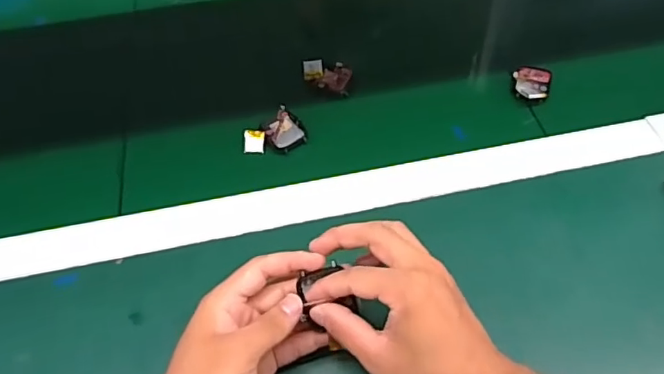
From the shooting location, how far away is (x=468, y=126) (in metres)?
0.542

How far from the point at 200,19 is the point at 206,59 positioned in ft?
0.301

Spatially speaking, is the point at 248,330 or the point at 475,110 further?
the point at 475,110

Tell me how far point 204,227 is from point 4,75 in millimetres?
905

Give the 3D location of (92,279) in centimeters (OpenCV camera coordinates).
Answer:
(-19.3, 7.3, 46.7)

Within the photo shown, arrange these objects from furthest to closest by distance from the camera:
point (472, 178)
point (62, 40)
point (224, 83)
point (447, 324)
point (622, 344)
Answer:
1. point (224, 83)
2. point (62, 40)
3. point (472, 178)
4. point (622, 344)
5. point (447, 324)

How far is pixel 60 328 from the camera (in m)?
0.451

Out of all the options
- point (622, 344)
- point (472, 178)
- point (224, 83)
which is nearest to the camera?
point (622, 344)

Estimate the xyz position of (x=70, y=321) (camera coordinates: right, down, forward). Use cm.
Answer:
(-20.4, 10.3, 45.4)

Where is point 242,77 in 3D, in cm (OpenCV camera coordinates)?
(-21.1, -26.2, 130.3)

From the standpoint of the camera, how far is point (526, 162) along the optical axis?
50.4 centimetres

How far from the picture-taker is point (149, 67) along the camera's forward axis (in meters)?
1.244

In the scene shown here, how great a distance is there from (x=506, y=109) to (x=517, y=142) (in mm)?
38

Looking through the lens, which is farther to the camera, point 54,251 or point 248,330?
point 54,251

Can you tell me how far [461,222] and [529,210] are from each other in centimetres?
6.0

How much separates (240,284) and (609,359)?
27.5cm

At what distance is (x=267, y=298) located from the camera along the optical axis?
0.397m

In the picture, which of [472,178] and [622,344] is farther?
[472,178]

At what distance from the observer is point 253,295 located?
0.393 metres

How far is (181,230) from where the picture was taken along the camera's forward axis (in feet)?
1.615

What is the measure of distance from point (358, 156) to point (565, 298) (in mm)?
222

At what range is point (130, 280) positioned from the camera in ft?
1.534

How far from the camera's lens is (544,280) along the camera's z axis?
0.449 meters
